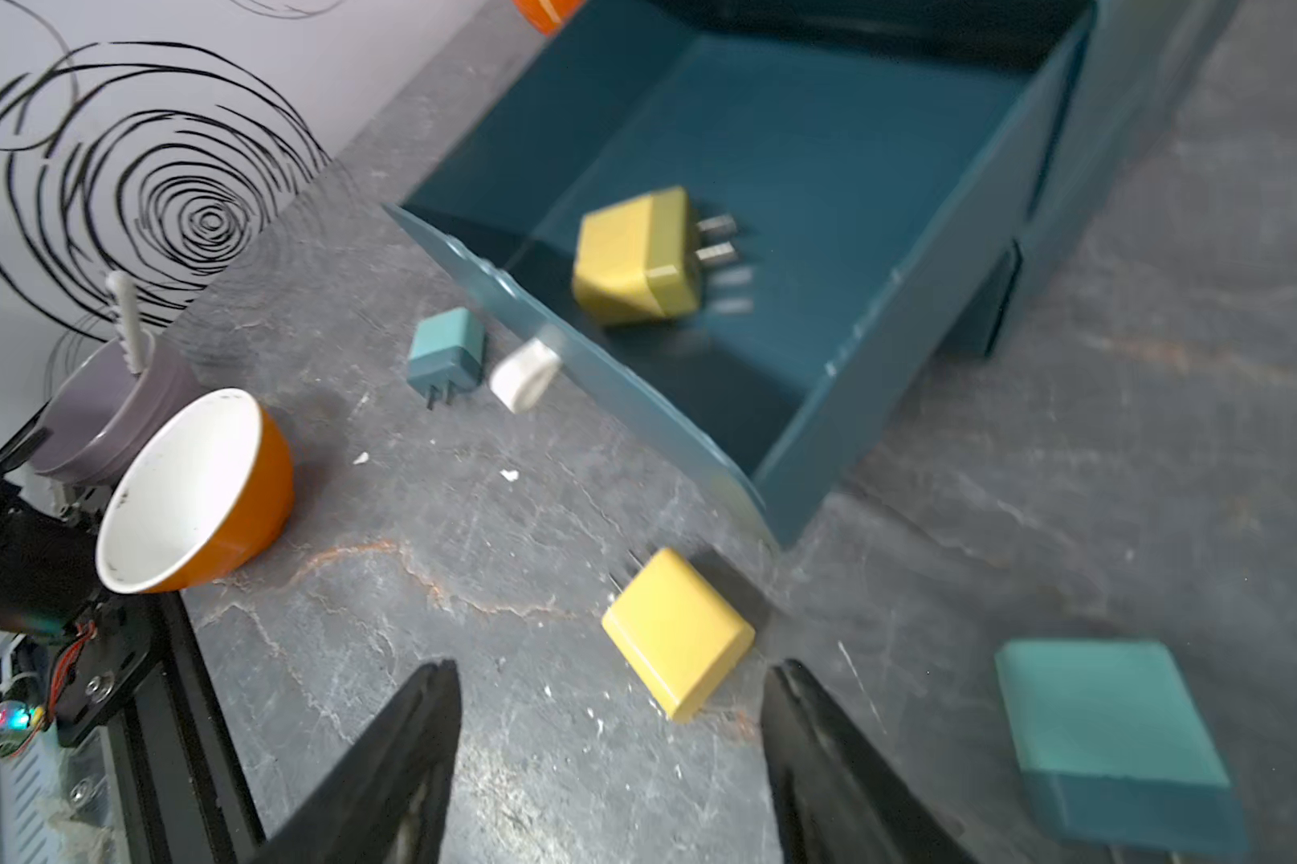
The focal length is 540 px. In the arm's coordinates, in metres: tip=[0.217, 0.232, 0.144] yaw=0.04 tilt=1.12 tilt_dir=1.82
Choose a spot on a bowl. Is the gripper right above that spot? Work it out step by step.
Bowl: at (189, 484)
Going straight down, the gripper lands at: (754, 739)
Gap right in the picture ≈ -0.339 m
Gap up in the picture ≈ 0.134 m
Picture right, in the arm's axes = (cos(yaw), sin(yaw)) = (cos(0.04), sin(0.04)) = (0.999, 0.040)
Picture up, in the arm's axes = (-sin(yaw), cos(yaw)) = (-0.040, 0.999)
Move = gap right * picture right + gap up * picture up = -0.339 * (0.999, 0.040) + 0.134 * (-0.040, 0.999) = (-0.344, 0.120) m
Goal = tip + move = (0.217, 0.232) + (-0.344, 0.120) = (-0.127, 0.352) m
Length of the move = sqrt((-0.344)^2 + 0.120^2) = 0.364 m
Lined up (within 0.02 m)? 0.364 >= 0.02, so no
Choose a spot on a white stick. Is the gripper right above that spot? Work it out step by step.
White stick: at (128, 319)
Going straight down, the gripper lands at: (754, 739)
Gap right in the picture ≈ -0.347 m
Gap up in the picture ≈ 0.212 m
Picture right, in the arm's axes = (cos(yaw), sin(yaw)) = (cos(0.04), sin(0.04)) = (0.999, 0.040)
Picture up, in the arm's axes = (-sin(yaw), cos(yaw)) = (-0.040, 0.999)
Move = gap right * picture right + gap up * picture up = -0.347 * (0.999, 0.040) + 0.212 * (-0.040, 0.999) = (-0.355, 0.198) m
Goal = tip + move = (0.217, 0.232) + (-0.355, 0.198) = (-0.138, 0.430) m
Length of the move = sqrt((-0.355)^2 + 0.198^2) = 0.406 m
Lined up (within 0.02 m)? 0.406 >= 0.02, so no
